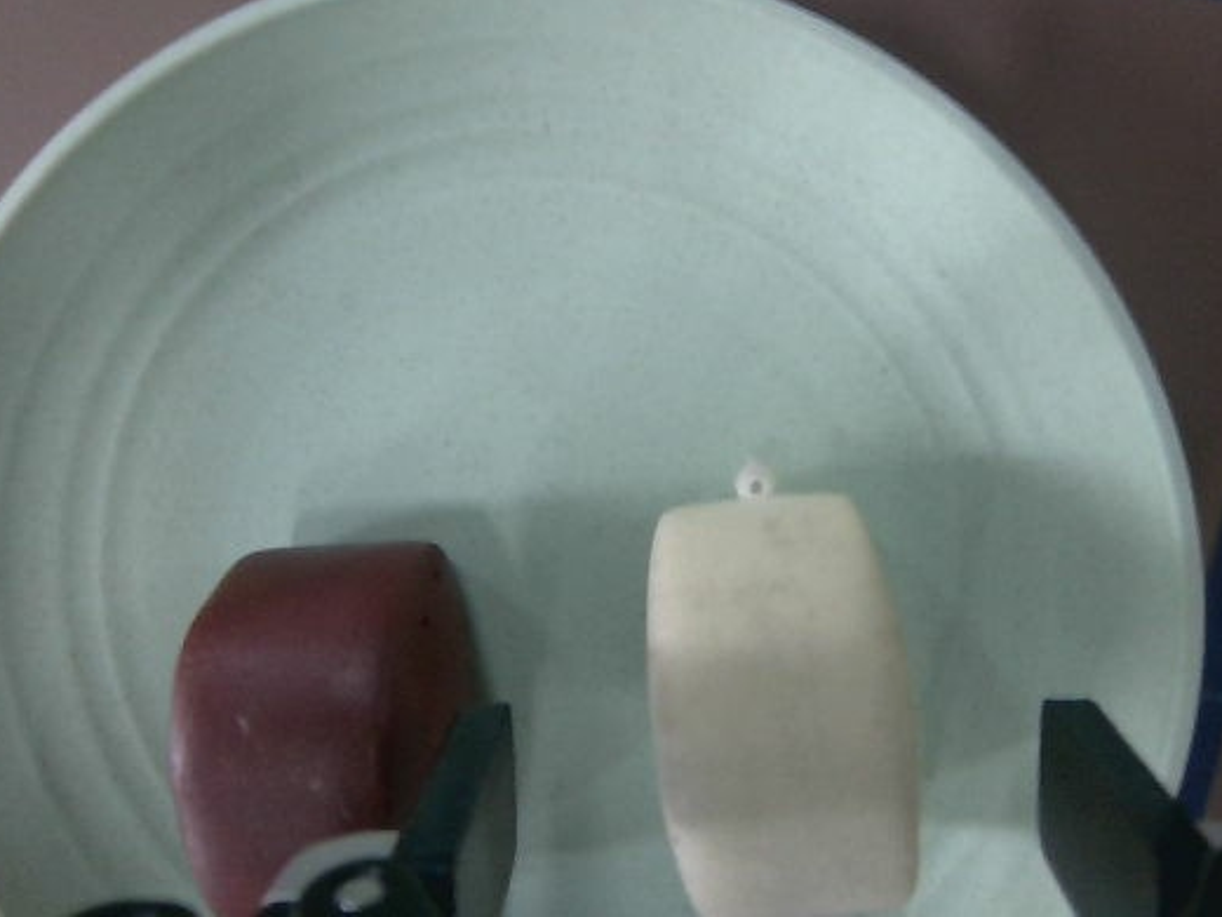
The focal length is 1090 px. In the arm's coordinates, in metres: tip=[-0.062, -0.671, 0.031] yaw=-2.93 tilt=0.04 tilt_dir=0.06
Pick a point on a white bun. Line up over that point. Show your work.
White bun: pixel (776, 692)
Spot straight below the gripper: (772, 746)
Error right in the picture ~ 0.001 m
Error up in the picture ~ 0.012 m
Picture right, in the arm's axes = (cos(yaw), sin(yaw)) = (cos(-2.93), sin(-2.93)) = (-0.978, -0.210)
Picture up, in the arm's axes = (-sin(yaw), cos(yaw)) = (0.210, -0.978)
Move = error right * picture right + error up * picture up = 0.001 * (-0.978, -0.210) + 0.012 * (0.210, -0.978) = (0.002, -0.012) m
New position = tip + move = (-0.062, -0.671) + (0.002, -0.012) = (-0.060, -0.683) m
Distance to move = sqrt(0.002**2 + (-0.012)**2) = 0.012 m
Already lined up (within 0.02 m)? 0.012 < 0.02, so yes
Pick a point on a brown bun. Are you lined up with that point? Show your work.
Brown bun: pixel (318, 692)
Spot straight below the gripper: (772, 746)
Error right in the picture ~ -0.063 m
Error up in the picture ~ 0.012 m
Picture right, in the arm's axes = (cos(yaw), sin(yaw)) = (cos(-2.93), sin(-2.93)) = (-0.978, -0.210)
Picture up, in the arm's axes = (-sin(yaw), cos(yaw)) = (0.210, -0.978)
Move = error right * picture right + error up * picture up = -0.063 * (-0.978, -0.210) + 0.012 * (0.210, -0.978) = (0.064, 0.001) m
New position = tip + move = (-0.062, -0.671) + (0.064, 0.001) = (0.002, -0.670) m
Distance to move = sqrt(0.064**2 + 0.001**2) = 0.064 m
Lined up (within 0.02 m)? 0.064 >= 0.02, so no
